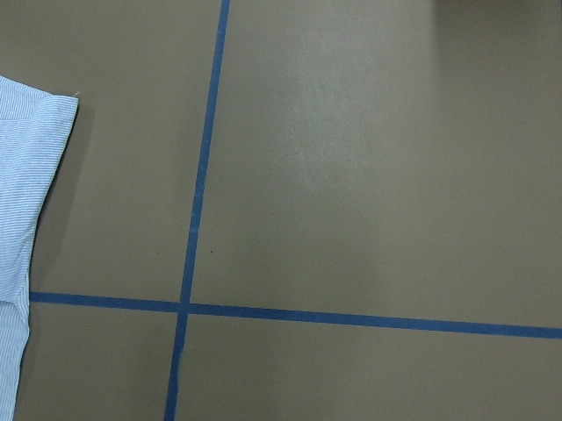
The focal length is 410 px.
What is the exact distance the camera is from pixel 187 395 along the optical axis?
1.247 ft

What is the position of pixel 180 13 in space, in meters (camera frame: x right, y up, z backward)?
(-0.121, 0.234, -0.484)

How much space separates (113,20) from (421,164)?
1.297 feet

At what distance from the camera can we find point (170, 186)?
43.1 cm

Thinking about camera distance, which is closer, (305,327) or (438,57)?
(305,327)

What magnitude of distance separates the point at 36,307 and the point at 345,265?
0.310 m

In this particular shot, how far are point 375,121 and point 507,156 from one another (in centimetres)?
14.4

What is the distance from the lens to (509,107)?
0.447 metres

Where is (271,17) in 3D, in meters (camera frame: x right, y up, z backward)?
(-0.012, 0.226, -0.480)

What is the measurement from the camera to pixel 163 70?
0.465 metres

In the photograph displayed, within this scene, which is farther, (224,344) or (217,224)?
(217,224)

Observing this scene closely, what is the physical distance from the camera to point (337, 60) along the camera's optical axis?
46.4 centimetres

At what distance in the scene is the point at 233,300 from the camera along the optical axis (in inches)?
15.77

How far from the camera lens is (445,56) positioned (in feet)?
1.521

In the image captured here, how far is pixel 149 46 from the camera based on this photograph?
473mm

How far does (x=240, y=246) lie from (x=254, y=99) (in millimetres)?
167

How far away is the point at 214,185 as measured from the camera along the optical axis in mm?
430

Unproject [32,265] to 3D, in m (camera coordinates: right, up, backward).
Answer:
(-0.254, -0.057, -0.413)

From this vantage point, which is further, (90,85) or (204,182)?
(90,85)

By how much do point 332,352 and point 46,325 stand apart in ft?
0.921

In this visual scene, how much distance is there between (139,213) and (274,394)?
22.5 cm
